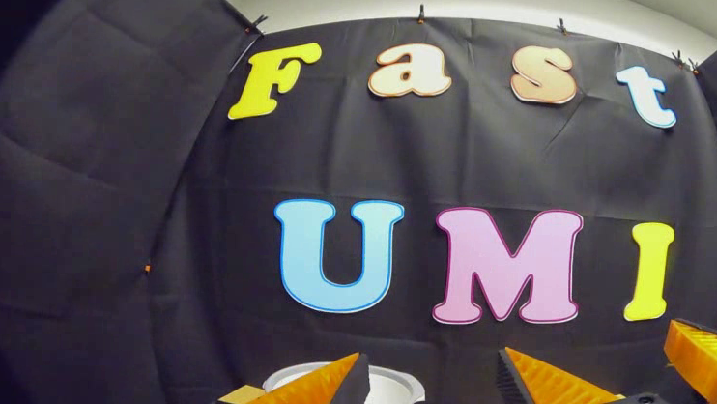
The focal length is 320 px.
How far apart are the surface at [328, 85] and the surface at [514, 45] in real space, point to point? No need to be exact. They're about 54 centimeters apart.
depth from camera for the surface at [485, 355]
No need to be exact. About 57 centimeters from the camera.
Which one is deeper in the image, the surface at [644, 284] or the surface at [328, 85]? The surface at [328, 85] is the more distant one.
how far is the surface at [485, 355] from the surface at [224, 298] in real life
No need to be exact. roughly 67 centimeters
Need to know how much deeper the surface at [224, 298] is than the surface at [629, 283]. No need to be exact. Just about 24 centimeters.
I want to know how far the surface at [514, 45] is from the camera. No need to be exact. It's 70 centimeters away.
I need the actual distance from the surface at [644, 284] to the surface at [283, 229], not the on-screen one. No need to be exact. Around 90 centimeters.
